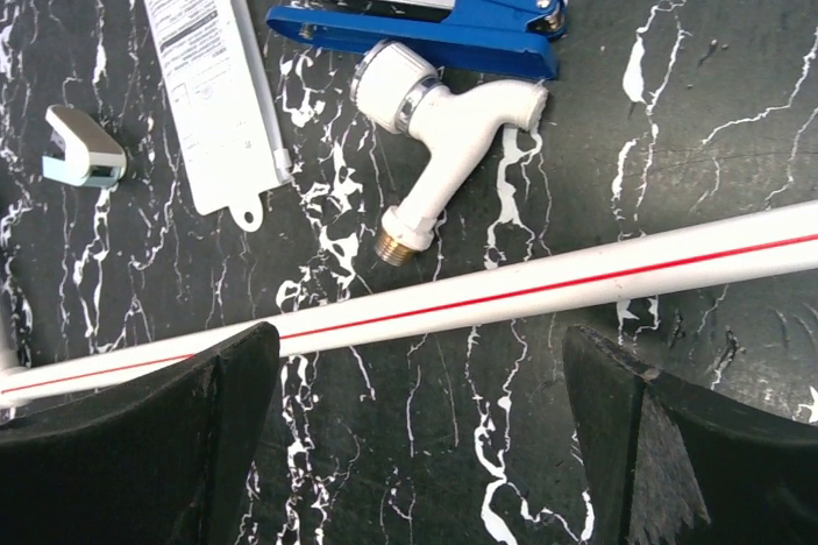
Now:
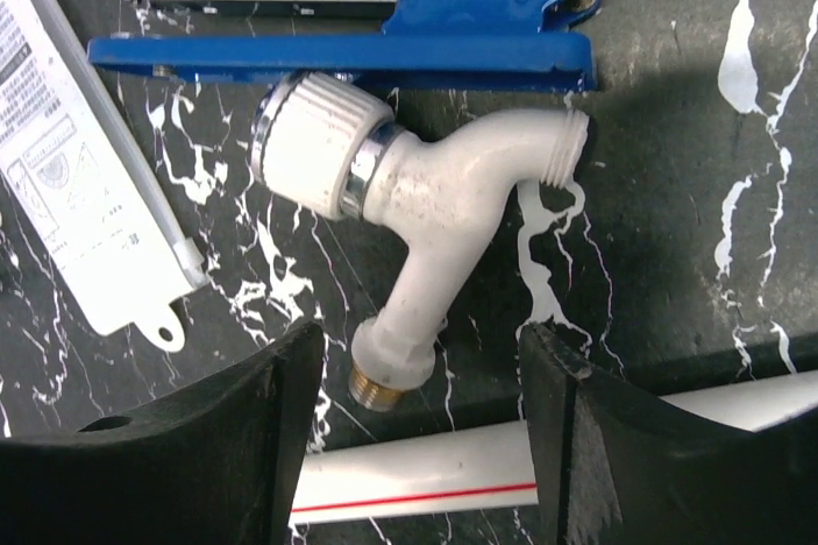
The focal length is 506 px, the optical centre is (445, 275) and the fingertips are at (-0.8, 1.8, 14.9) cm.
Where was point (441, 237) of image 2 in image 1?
[452, 149]
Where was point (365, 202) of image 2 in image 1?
[411, 122]
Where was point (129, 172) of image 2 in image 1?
[258, 99]
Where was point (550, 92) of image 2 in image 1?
[529, 77]
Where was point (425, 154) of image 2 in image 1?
[451, 97]
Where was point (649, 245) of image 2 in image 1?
[576, 176]
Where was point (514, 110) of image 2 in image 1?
[506, 80]
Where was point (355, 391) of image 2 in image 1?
[378, 249]
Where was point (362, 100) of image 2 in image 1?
[422, 61]
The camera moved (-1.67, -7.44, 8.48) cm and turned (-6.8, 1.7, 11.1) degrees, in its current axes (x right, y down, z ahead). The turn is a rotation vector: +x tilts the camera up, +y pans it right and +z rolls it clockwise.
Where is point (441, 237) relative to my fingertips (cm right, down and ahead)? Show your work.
Same point in image 1: (452, 149)
Lens distortion: small
Without the rotation = (452, 149) rotated by (6.8, -1.7, -11.1) degrees = (406, 86)
Disparity in y = 86 - 237 = -151 px
Pixels from centre = 86 - 275 = -189 px
Depth = (focal length * move down - pixels from centre * move ahead) / disparity = (506 * (-7.44) - (-189) * 8.48) / (-151) = (-3764.64 - (-1602.72)) / (-151) = -2161.92 / (-151) = 14.3 cm
Right of the camera = (x - centre x) * depth / focal length = (441 - 445) * 14.3 / 506 = -0.1 cm
Down from the camera = (y - centre y) * depth / focal length = (237 - 275) * 14.3 / 506 = -1.1 cm
Offset = (right, down, depth) - fingertips = (-0.1, -1.1, 14.3) - (-0.8, 1.8, 14.9) = (0.7, -2.9, -0.6) cm
Would the fingertips close on that exact spot? no
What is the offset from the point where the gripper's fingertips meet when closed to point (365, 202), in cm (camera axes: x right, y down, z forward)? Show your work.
Same point in image 1: (411, 122)
Lens distortion: small
Without the rotation = (411, 122) rotated by (6.8, -1.7, -11.1) degrees = (358, 65)
Disparity in y = 65 - 202 = -137 px
Pixels from centre = 65 - 275 = -210 px
Depth = (focal length * move down - pixels from centre * move ahead) / disparity = (506 * (-7.44) - (-210) * 8.48) / (-137) = (-3764.64 - (-1780.8)) / (-137) = -1983.84 / (-137) = 14.5 cm
Right of the camera = (x - centre x) * depth / focal length = (365 - 445) * 14.5 / 506 = -2.3 cm
Down from the camera = (y - centre y) * depth / focal length = (202 - 275) * 14.5 / 506 = -2.1 cm
Offset = (right, down, depth) - fingertips = (-2.3, -2.1, 14.5) - (-0.8, 1.8, 14.9) = (-1.5, -3.9, -0.4) cm
Would the fingertips close on that exact spot? no
